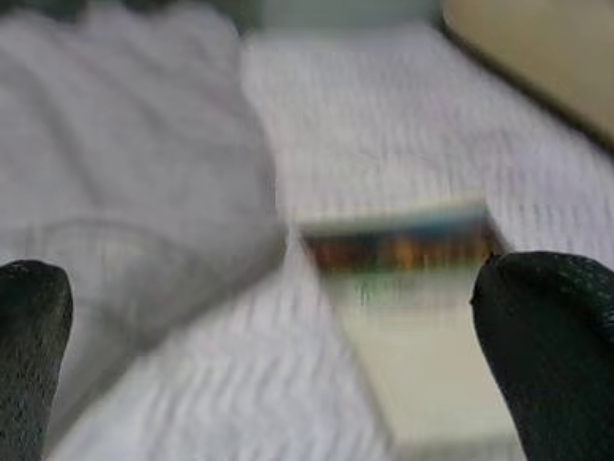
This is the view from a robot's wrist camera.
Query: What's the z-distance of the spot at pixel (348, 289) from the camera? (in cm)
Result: 59.0 cm
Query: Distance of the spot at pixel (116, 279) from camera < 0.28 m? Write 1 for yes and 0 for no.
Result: 0
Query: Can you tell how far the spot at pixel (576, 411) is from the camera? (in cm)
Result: 8.0 cm
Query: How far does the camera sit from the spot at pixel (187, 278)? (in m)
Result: 0.500 m
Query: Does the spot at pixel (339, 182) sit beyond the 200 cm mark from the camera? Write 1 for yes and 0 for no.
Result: 0
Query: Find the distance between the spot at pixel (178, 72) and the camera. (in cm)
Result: 91.9 cm
